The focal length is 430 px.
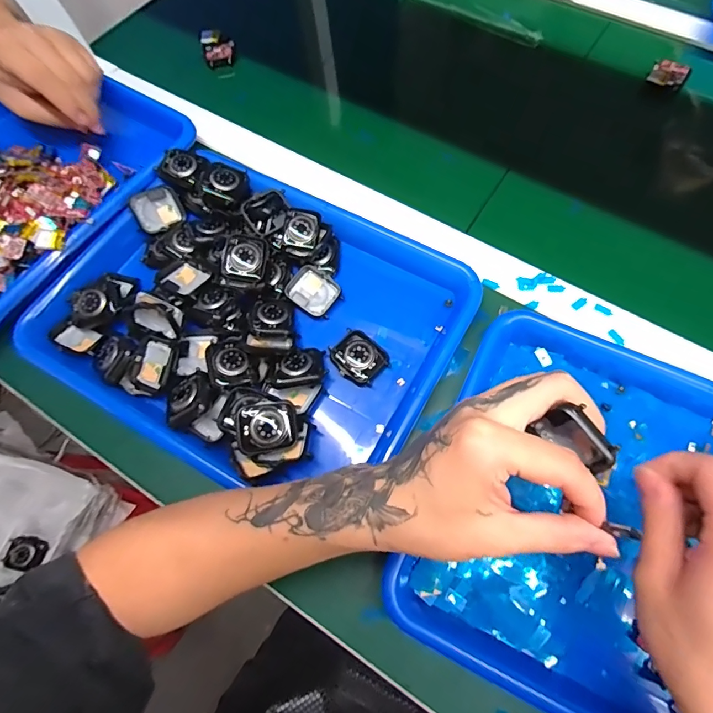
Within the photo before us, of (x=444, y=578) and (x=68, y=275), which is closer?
(x=444, y=578)

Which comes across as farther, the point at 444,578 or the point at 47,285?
the point at 47,285

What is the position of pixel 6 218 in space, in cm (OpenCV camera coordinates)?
(-31.1, -12.5, 41.8)

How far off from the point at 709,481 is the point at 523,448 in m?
0.099

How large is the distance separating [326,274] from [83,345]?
214mm

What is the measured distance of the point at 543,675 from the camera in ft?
0.919

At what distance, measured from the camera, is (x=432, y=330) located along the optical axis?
375 millimetres

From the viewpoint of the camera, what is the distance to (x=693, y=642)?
0.185 meters

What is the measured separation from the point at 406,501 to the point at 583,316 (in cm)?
25.7

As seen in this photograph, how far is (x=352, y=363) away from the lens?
360mm

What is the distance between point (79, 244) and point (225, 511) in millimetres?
298

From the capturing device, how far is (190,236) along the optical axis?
40.2 centimetres

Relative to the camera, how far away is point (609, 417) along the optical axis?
0.331 metres

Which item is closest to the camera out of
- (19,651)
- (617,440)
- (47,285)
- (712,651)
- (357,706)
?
(712,651)

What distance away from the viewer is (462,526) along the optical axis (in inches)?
8.05

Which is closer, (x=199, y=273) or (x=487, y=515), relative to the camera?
(x=487, y=515)

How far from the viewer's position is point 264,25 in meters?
0.735

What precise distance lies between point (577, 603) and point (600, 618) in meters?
0.016

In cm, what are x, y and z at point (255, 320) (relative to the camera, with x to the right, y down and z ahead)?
(-8.2, -3.1, 37.1)

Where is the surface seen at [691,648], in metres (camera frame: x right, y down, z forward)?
(0.152, 0.132, 0.186)

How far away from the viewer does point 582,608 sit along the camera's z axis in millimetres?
288

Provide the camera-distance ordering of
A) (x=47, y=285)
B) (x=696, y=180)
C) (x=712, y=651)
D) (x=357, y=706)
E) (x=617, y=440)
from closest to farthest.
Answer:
(x=712, y=651) → (x=617, y=440) → (x=357, y=706) → (x=47, y=285) → (x=696, y=180)

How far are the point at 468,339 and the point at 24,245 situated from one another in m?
0.406
